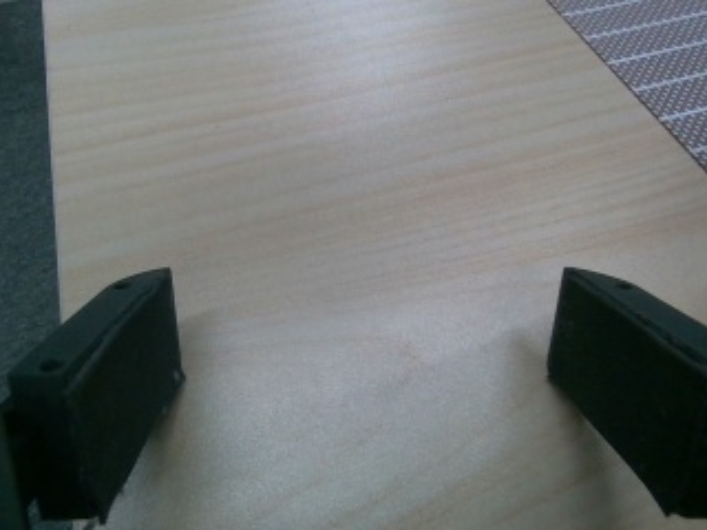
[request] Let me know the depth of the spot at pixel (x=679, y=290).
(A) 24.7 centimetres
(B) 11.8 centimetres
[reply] (B) 11.8 centimetres
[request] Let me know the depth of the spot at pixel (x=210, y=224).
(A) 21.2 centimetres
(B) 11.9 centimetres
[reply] (B) 11.9 centimetres
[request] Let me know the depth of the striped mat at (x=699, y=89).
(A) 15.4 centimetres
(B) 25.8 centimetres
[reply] (A) 15.4 centimetres
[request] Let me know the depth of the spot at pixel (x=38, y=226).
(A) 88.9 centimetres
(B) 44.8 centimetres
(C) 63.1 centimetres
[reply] (A) 88.9 centimetres
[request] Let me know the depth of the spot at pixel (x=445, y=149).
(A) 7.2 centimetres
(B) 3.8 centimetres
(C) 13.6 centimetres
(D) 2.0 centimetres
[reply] (C) 13.6 centimetres
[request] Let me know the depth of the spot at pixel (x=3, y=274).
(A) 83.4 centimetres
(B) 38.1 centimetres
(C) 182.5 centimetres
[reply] (A) 83.4 centimetres
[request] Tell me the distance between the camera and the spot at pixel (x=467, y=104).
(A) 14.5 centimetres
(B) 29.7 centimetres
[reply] (A) 14.5 centimetres
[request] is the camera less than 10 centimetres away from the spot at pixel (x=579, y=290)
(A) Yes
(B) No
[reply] (A) Yes
